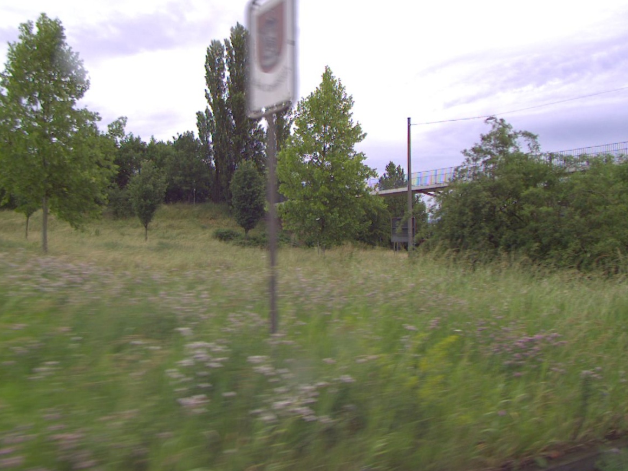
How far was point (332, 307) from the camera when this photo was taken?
540cm

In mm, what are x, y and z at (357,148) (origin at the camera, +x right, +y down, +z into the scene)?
(2655, -5333, 35020)

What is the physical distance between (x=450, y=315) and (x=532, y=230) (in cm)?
828

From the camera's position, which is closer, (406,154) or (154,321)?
(154,321)

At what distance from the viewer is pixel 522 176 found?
14001 millimetres

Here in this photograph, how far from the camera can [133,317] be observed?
374 cm

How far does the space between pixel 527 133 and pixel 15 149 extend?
69.4 ft

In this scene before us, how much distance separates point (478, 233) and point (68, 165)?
19206 mm

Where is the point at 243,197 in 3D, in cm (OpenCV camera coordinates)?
(-692, -354, 5148)

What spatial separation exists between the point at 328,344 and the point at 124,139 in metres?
71.8

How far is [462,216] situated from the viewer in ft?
44.1

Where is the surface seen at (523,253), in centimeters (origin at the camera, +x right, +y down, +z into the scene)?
(453, 39, 1225)

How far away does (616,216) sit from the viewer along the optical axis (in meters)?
10.7

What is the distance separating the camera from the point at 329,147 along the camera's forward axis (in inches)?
1502

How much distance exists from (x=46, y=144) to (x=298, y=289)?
20866mm

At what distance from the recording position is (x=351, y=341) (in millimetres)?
3834

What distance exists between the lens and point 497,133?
41.9 ft

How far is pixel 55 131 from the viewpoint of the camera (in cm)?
2476

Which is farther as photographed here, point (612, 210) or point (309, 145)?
point (309, 145)

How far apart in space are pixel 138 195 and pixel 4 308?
43.6 meters

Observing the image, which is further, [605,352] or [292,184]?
[292,184]

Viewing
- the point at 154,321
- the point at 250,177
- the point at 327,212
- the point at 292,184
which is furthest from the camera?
the point at 250,177

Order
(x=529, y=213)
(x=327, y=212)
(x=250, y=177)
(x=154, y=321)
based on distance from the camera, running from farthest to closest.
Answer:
(x=250, y=177) → (x=327, y=212) → (x=529, y=213) → (x=154, y=321)
